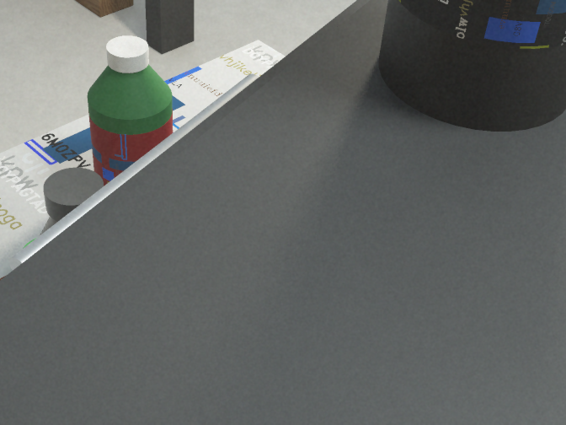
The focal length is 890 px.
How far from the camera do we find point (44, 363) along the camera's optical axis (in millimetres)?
266

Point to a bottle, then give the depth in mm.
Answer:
[127,108], 653 mm

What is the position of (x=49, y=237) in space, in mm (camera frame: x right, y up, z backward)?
(-95, -10, -365)

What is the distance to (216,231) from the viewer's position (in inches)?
12.32

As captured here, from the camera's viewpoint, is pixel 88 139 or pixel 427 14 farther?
pixel 88 139

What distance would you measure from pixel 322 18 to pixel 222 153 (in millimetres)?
2524

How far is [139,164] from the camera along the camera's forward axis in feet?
1.324

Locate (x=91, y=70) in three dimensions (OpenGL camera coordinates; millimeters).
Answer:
(-531, 393, -2487)

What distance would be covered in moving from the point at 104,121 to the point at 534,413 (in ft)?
1.527

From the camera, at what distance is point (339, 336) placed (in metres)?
0.281

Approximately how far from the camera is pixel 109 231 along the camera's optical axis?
0.309 m

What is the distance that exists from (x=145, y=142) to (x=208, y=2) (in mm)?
2230

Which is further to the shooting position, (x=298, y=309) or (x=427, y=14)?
(x=427, y=14)

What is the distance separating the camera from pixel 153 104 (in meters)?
0.661

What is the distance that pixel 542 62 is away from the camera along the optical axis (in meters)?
0.350

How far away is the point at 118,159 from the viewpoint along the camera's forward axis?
0.680 m

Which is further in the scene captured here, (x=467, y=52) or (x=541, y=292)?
(x=467, y=52)

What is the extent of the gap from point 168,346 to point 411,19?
17.0 centimetres
